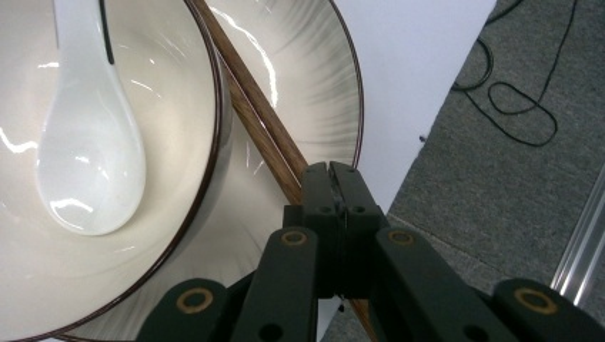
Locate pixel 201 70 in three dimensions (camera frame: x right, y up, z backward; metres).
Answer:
(-0.038, 0.039, -0.118)

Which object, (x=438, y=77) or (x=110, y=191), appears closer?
(x=110, y=191)

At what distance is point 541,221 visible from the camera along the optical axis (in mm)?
817

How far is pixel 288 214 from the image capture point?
0.090 metres

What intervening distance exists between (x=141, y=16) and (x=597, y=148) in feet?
3.726

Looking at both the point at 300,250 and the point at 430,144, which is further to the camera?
the point at 430,144

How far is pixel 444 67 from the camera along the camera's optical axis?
0.165m

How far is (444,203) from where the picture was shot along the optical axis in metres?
0.812

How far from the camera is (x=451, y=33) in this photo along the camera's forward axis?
0.547 ft

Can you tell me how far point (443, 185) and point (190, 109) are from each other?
810 mm

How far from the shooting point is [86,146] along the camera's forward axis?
0.379ft

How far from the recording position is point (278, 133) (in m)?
0.127

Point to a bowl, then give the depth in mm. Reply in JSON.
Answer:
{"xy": [171, 214], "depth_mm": 125}

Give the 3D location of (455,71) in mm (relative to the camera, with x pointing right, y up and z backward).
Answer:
(83, 54, -165)

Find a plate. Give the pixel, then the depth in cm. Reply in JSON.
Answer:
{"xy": [307, 79], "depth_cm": 14.5}

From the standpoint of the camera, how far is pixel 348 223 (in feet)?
0.259

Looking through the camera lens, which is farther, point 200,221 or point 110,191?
point 110,191

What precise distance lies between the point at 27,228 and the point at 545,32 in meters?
1.173

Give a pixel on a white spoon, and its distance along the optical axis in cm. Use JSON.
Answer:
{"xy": [89, 153], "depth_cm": 11.6}

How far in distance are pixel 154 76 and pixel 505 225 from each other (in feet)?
3.048
